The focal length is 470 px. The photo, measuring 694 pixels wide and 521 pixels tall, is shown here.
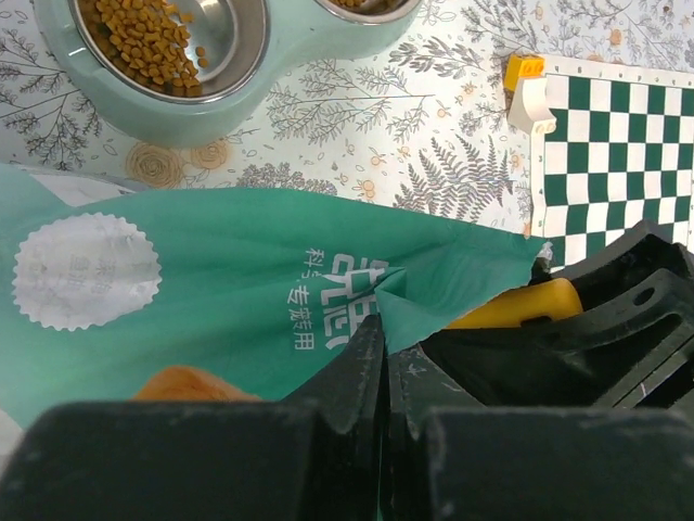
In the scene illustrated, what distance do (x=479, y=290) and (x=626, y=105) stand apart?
56.6 centimetres

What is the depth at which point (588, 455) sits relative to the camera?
0.03m

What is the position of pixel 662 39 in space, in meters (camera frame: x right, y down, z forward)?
(0.415, -0.292, 0.575)

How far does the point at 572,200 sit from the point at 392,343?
20.03 inches

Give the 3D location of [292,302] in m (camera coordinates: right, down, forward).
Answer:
(-0.019, 0.015, 0.168)

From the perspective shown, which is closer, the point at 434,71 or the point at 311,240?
the point at 311,240

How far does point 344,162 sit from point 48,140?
0.22 m

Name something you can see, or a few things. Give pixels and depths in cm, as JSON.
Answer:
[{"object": "mint green double feeder", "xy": [201, 107], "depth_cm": 32.8}, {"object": "pet food", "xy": [145, 42], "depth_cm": 33.4}]

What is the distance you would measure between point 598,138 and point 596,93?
0.05 m

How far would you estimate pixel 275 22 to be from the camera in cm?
33.8

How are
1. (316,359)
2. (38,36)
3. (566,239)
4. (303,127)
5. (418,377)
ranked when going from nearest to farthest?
(418,377) < (316,359) < (38,36) < (303,127) < (566,239)

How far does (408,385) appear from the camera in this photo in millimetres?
86

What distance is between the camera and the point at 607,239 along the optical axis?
57.5 centimetres

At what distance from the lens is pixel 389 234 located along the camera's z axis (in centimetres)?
17.2

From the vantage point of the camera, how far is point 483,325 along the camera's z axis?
0.18 m

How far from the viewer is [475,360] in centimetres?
17.4

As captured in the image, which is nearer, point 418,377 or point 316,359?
point 418,377

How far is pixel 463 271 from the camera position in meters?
0.15
